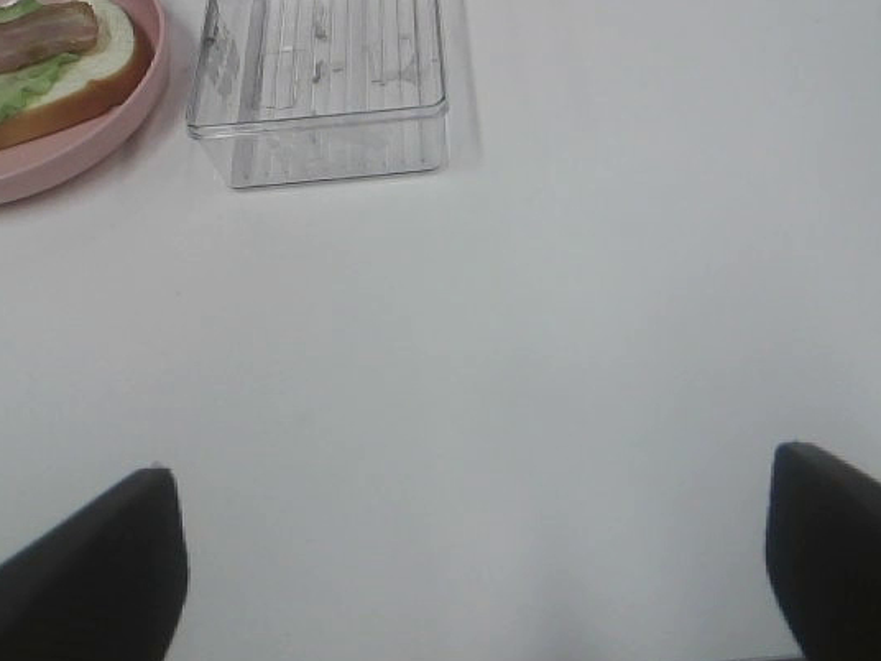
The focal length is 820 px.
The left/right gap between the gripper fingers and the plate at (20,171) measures 8.8 in to the left.
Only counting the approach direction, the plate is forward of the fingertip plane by 12.9 in.
